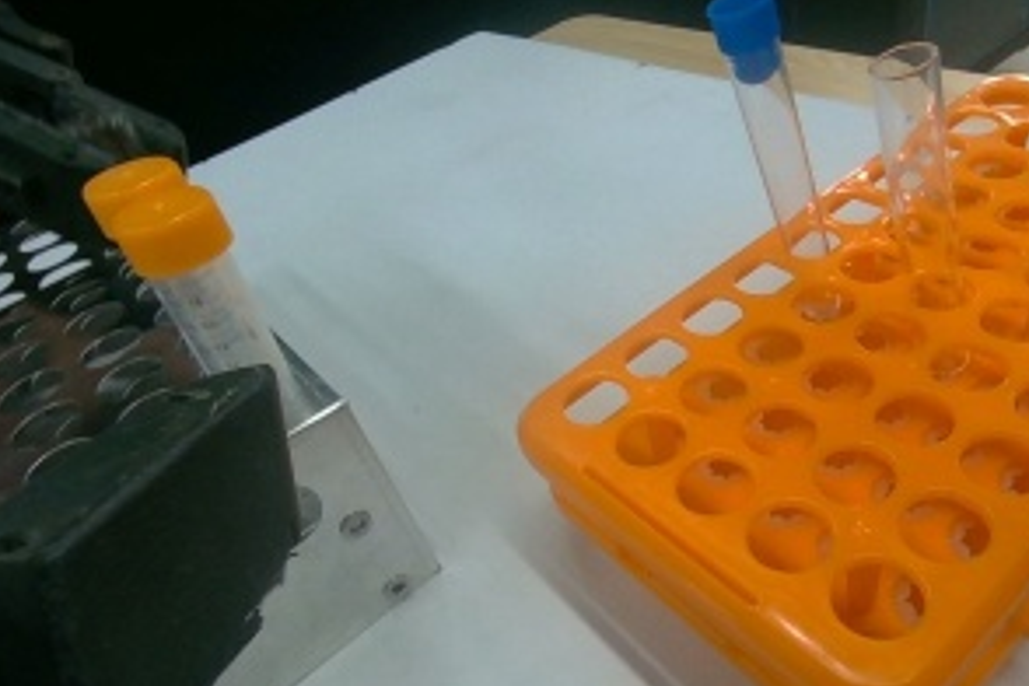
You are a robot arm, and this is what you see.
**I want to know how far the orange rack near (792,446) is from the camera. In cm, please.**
Somewhere near 18.7 cm.

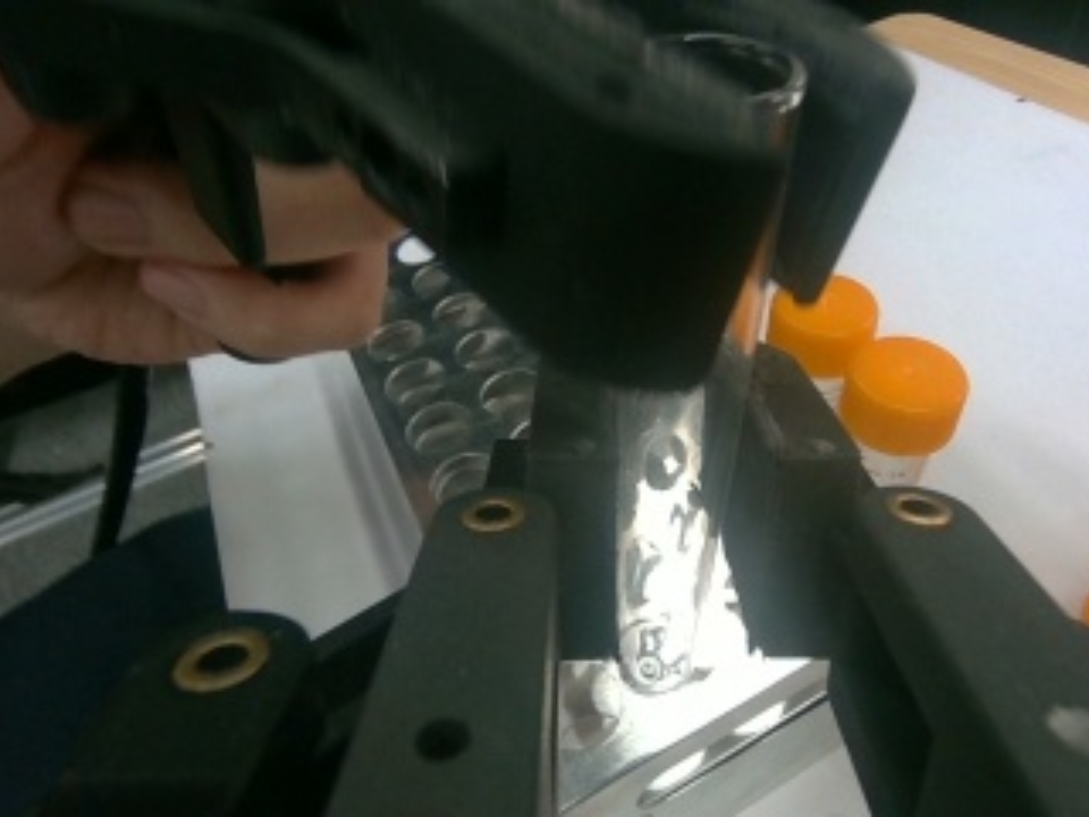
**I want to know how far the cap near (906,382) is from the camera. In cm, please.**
Somewhere near 12.9 cm.

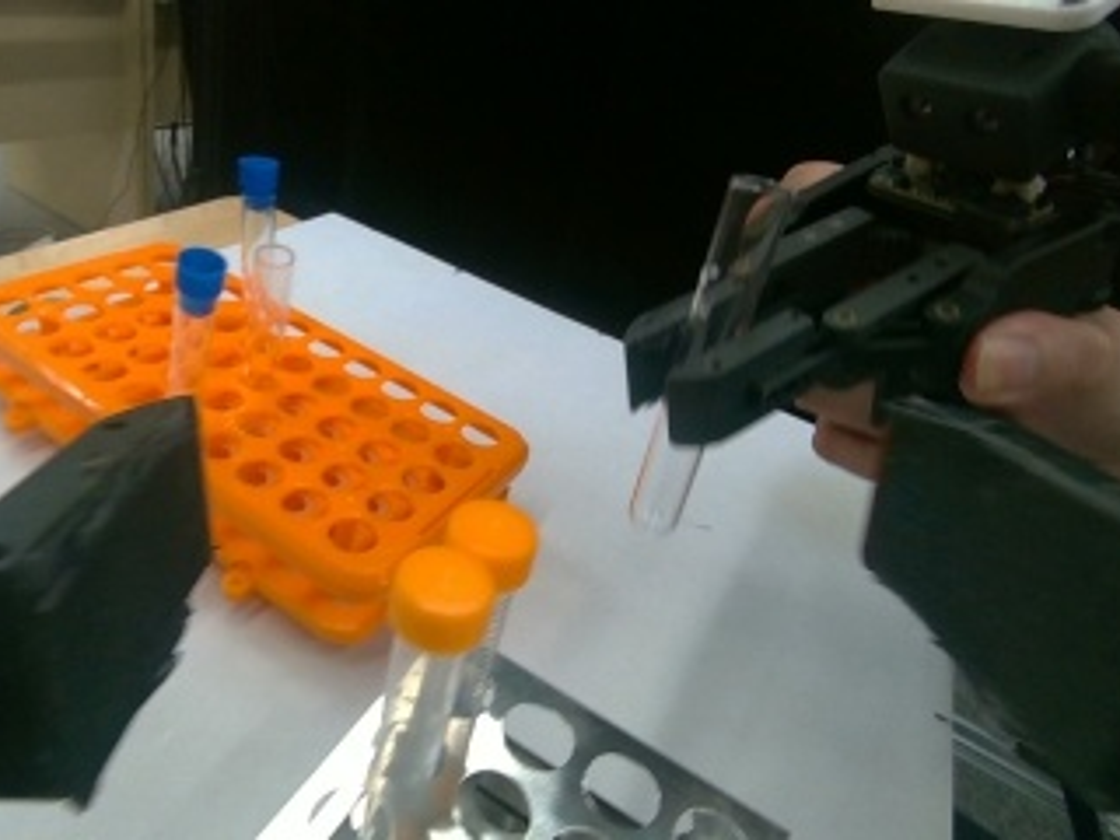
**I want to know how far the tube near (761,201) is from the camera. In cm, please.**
Somewhere near 17.0 cm.

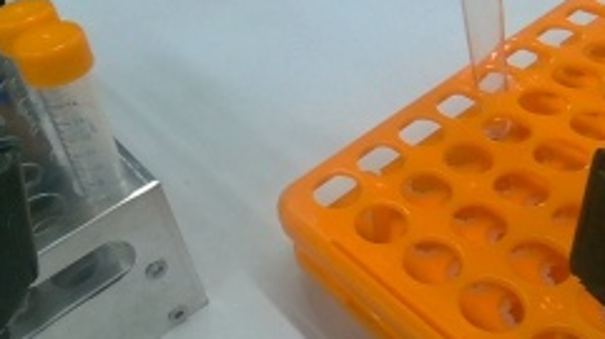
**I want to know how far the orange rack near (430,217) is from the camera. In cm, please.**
Somewhere near 18.5 cm.

